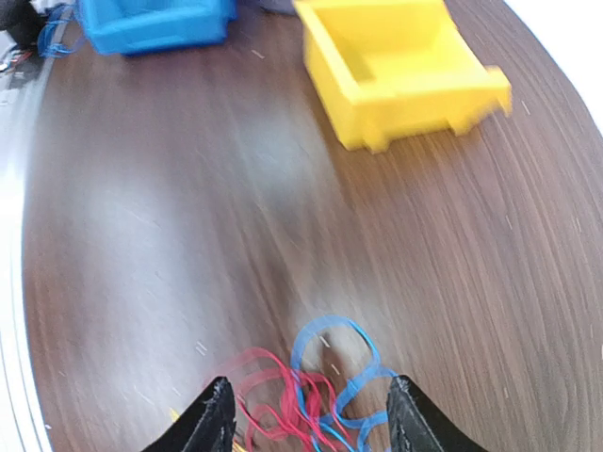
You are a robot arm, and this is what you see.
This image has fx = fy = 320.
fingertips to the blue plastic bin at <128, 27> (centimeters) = left 18.6, up 17.2 and forward 24.8
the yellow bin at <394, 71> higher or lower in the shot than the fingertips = higher
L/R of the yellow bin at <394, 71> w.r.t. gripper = right
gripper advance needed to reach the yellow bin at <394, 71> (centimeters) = 26.9
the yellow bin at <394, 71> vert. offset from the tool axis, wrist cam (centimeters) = up 11.3
